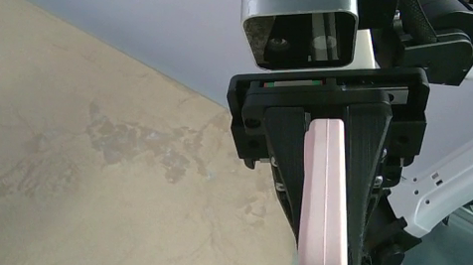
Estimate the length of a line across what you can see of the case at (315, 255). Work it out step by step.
Actual span: about 1.2 cm
Edge pixels: (298, 256), (346, 255)
Apparent span = sqrt((346 - 298)^2 + (256 - 255)^2) = 48 px
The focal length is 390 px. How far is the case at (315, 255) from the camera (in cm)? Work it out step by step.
Distance from the camera = focal length * actual span / apparent span = 390 * 1.2 / 48 = 9.8 cm
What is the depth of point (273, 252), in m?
0.547
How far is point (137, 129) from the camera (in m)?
0.574
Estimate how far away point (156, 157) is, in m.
0.555
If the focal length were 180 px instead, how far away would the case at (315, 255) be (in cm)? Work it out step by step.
Distance from the camera = focal length * actual span / apparent span = 180 * 1.2 / 48 = 4.5 cm
